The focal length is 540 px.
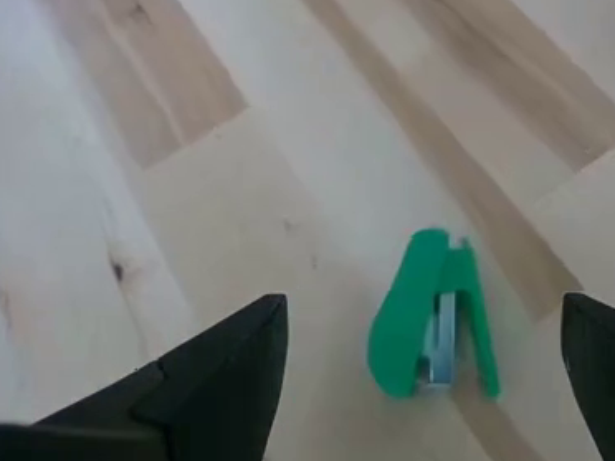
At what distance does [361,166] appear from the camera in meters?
0.152

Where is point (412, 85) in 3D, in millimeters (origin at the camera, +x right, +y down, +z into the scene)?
(32, -44, 158)

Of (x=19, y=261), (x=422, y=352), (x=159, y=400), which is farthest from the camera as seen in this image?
(x=19, y=261)

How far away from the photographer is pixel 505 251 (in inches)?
5.30

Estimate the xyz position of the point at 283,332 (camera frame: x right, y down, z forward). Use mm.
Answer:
(-4, 19, 103)

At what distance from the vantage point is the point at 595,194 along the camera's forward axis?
134 millimetres

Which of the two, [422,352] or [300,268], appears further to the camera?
[300,268]

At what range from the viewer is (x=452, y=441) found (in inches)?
4.80

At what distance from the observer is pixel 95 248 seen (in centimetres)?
16.1

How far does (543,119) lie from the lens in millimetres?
145

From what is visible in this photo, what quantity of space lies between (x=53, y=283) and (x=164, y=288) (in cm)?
3.3

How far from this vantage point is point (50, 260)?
0.533 ft

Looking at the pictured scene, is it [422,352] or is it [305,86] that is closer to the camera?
[422,352]

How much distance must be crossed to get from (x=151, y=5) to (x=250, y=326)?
144 millimetres

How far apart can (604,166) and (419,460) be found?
9.1cm

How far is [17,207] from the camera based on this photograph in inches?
6.75

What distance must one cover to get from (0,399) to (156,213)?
61 mm

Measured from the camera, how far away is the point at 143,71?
181mm

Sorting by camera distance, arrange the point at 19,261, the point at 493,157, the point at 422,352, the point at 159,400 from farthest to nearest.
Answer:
the point at 19,261 > the point at 493,157 > the point at 422,352 > the point at 159,400

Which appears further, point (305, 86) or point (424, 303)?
point (305, 86)

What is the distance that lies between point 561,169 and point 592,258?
2.6 centimetres

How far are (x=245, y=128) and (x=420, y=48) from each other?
0.059 meters

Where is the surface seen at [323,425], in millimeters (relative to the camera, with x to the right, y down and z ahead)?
(4, 47, 130)
